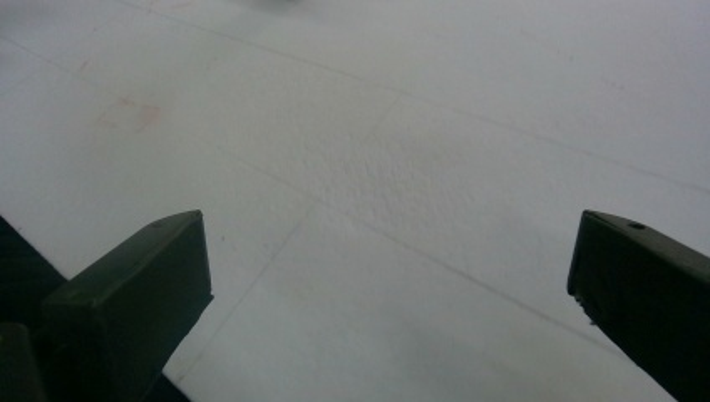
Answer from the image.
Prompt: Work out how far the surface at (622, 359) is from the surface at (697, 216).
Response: I'd say 81 mm.

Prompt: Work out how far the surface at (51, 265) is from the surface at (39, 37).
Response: I'd say 268 mm.

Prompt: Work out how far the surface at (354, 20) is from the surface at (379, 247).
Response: I'd say 194 mm.

